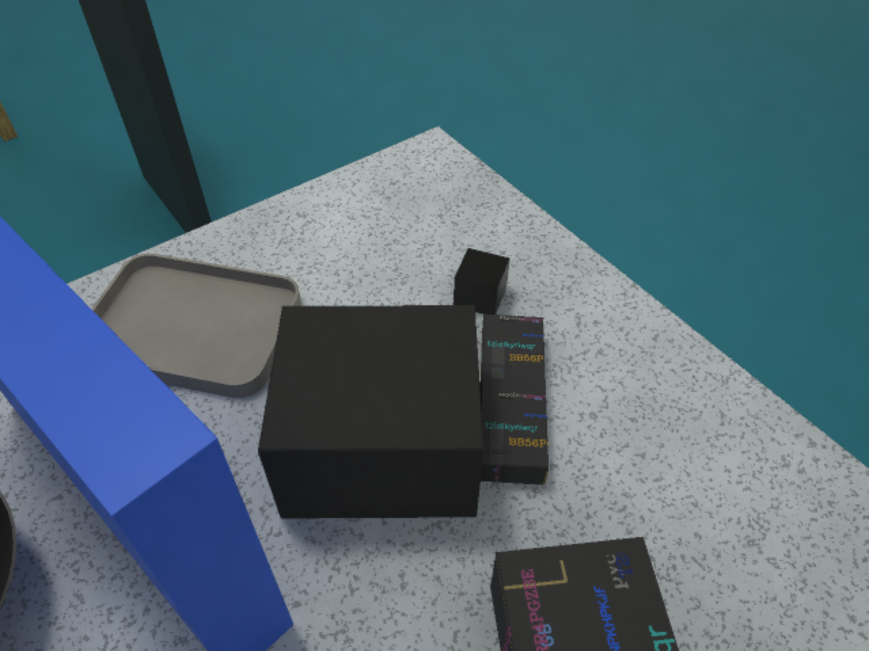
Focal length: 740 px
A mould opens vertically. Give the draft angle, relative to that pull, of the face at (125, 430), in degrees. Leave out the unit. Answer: 90
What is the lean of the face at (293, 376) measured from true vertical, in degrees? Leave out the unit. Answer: 90
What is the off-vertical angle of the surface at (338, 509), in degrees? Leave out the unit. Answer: 0
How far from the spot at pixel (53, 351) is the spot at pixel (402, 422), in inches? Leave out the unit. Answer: 6
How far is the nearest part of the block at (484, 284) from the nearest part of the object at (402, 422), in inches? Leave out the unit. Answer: 2
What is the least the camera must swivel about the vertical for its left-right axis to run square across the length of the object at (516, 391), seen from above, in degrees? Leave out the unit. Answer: 4
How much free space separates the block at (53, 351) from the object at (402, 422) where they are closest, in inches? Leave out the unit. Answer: 1
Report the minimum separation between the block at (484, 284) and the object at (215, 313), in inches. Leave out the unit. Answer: 4
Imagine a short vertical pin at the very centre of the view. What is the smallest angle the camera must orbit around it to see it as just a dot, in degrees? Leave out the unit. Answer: 41
